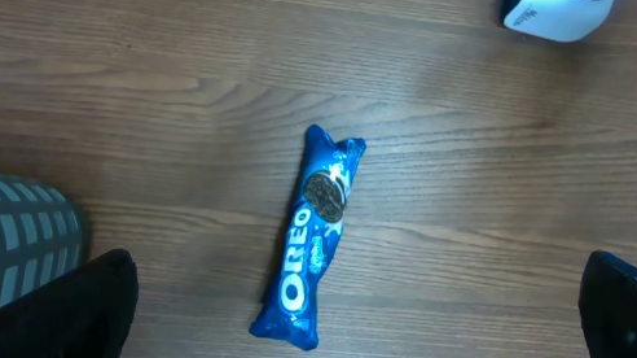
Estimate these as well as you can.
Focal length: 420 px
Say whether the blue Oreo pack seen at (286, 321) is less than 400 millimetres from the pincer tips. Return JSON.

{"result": true}

